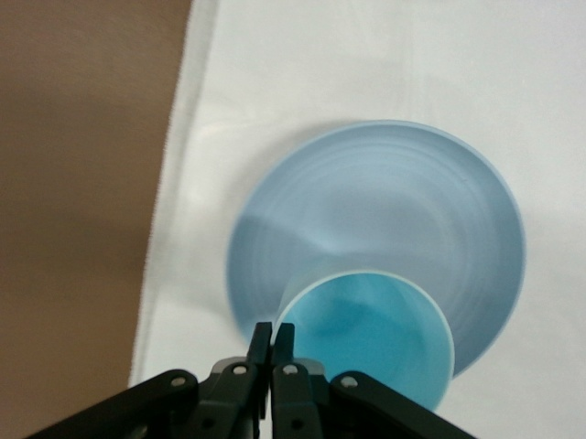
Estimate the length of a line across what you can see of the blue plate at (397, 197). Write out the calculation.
True span ≈ 19.6 cm
Edge pixels: (241, 213), (523, 264)
Apparent span = √((523 − 241)² + (264 − 213)²) = 287 px
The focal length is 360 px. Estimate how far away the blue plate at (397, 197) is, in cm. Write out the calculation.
Distance from the camera = focal length × true span ÷ apparent span = 360 × 19.6 ÷ 287 = 24.6 cm
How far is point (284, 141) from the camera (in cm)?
22.9
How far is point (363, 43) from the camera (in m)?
0.217
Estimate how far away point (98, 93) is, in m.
0.221
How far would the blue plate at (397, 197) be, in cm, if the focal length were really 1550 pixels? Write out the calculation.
Distance from the camera = focal length × true span ÷ apparent span = 1550 × 19.6 ÷ 287 = 105.9 cm
